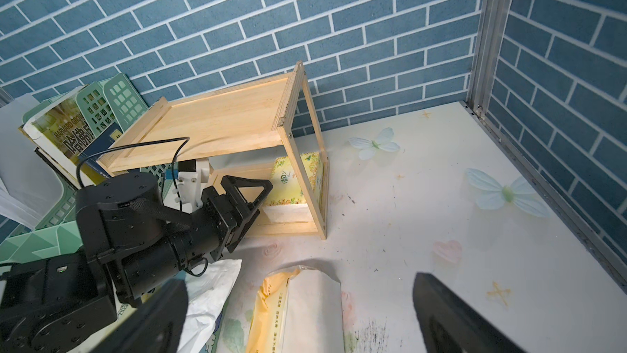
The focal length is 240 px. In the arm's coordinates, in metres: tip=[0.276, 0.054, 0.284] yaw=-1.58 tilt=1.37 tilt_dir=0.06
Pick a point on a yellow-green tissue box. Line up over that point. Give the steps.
Yellow-green tissue box: pixel (287, 208)
Going straight down, the gripper lands: below the picture
Error right in the picture: about -0.083 m
Error up in the picture: about 0.215 m
Picture right, in the arm's axes = (cos(yaw), sin(yaw)) = (cos(-1.58), sin(-1.58)) = (-0.009, -1.000)
Picture up, in the arm's axes = (-sin(yaw), cos(yaw)) = (1.000, -0.009)
Move = error right * picture right + error up * picture up = -0.083 * (-0.009, -1.000) + 0.215 * (1.000, -0.009) = (0.216, 0.081) m
New position = tip + move = (0.276, 0.054) + (0.216, 0.081) = (0.492, 0.135) m
Distance to move = sqrt(0.216^2 + 0.081^2) = 0.231 m
Lined up before the move (within 0.02 m)? 0.231 >= 0.02, so no
